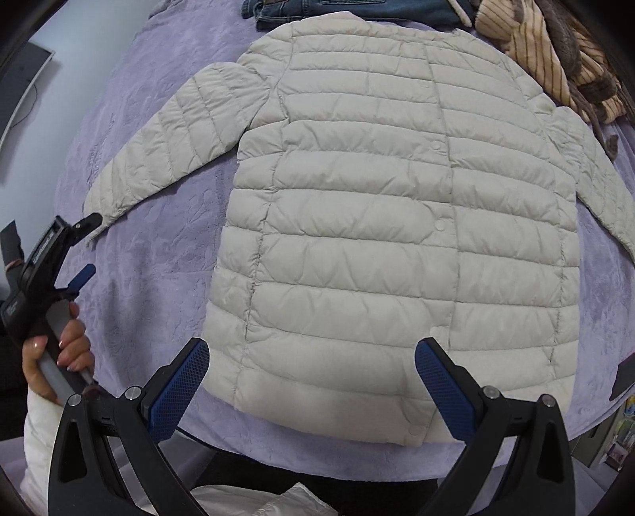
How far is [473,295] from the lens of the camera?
177 millimetres

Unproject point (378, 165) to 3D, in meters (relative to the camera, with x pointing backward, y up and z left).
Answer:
(-0.200, 0.095, -0.060)

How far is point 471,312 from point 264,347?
0.619 feet

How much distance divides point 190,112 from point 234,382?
0.344 meters

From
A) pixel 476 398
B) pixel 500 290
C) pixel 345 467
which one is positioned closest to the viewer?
pixel 476 398

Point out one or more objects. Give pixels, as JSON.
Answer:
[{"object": "white sleeve", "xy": [40, 429]}]

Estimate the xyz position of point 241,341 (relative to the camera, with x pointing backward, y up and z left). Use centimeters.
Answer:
(-22.3, -6.8, 6.7)

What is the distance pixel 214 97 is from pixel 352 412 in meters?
0.388

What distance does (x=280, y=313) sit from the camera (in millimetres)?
211

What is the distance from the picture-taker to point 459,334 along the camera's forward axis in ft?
0.585

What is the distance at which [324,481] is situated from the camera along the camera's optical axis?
0.210m

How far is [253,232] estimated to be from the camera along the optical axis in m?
0.223

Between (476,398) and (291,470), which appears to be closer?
(476,398)

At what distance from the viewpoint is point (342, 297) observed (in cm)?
20.0

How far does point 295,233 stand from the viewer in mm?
211

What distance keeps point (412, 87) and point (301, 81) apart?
128mm

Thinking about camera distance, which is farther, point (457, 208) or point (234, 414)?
point (234, 414)

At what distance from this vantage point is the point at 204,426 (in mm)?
244
